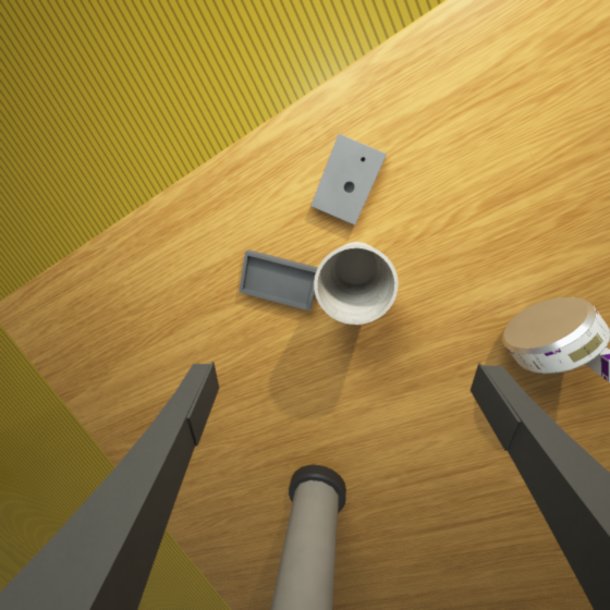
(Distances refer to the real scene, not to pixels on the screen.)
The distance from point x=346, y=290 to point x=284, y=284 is 8.2 cm.
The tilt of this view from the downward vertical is 22°.
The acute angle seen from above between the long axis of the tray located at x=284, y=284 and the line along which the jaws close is 13°.
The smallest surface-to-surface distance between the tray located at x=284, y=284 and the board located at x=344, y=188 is 6.4 cm.
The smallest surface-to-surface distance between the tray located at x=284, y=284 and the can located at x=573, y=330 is 21.8 cm.
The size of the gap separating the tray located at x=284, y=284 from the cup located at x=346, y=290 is 1.4 cm.
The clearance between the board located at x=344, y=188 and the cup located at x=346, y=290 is 1.9 cm.
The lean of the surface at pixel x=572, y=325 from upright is 1°.
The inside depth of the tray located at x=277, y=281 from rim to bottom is 0.9 cm.
